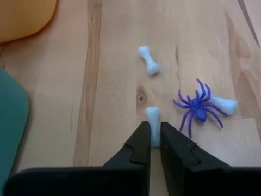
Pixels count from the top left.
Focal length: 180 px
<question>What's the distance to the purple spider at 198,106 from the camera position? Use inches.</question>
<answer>4.3 inches</answer>
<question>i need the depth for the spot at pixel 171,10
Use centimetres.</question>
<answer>14.8 centimetres</answer>
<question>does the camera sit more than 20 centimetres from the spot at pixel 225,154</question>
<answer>no</answer>
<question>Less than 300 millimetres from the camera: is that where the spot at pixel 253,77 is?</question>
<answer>yes</answer>
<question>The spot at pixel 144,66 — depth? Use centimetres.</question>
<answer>13.3 centimetres</answer>
